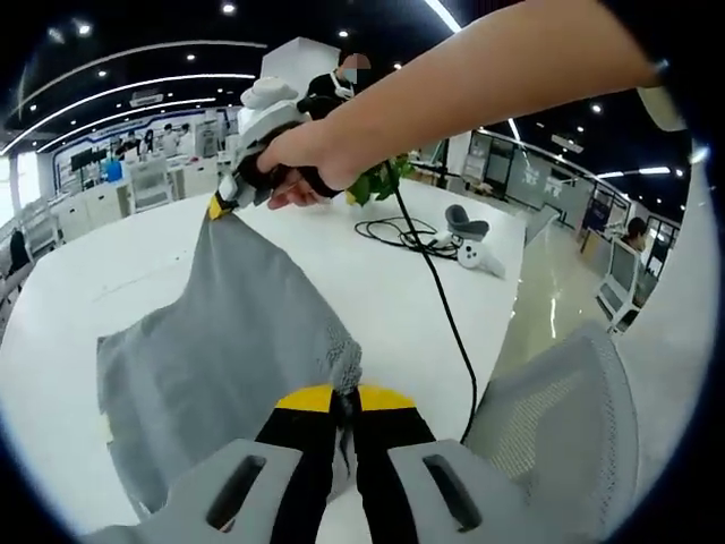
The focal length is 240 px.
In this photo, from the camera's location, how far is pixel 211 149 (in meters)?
2.56

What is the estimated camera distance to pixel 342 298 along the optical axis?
15.68 inches

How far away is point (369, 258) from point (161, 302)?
43.4 cm

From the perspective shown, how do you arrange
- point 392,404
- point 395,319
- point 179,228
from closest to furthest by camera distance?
point 392,404 → point 395,319 → point 179,228

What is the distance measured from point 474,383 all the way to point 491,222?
1008mm

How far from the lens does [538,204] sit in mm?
4922

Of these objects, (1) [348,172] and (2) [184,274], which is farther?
(2) [184,274]

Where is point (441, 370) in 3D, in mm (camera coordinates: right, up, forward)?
(115, -125, 290)

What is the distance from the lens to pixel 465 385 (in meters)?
0.27

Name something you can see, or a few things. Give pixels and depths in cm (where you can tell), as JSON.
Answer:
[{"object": "green plant", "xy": [381, 179], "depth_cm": 63.3}, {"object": "white controller", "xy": [470, 246], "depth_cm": 55.7}, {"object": "black cable", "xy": [446, 307]}, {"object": "grey towel", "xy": [227, 351], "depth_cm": 24.5}, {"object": "counter", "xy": [137, 283]}]

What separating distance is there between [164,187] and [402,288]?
2628 millimetres

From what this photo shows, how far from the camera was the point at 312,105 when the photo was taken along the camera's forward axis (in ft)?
0.71

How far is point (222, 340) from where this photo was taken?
253mm

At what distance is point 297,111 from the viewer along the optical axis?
20.7cm

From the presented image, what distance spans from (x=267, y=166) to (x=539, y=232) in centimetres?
112.1

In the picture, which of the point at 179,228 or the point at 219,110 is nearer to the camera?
the point at 179,228

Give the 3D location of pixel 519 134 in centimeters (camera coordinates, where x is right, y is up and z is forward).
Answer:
(440.0, 380.9, 446.9)

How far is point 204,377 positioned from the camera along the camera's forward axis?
21.0 cm
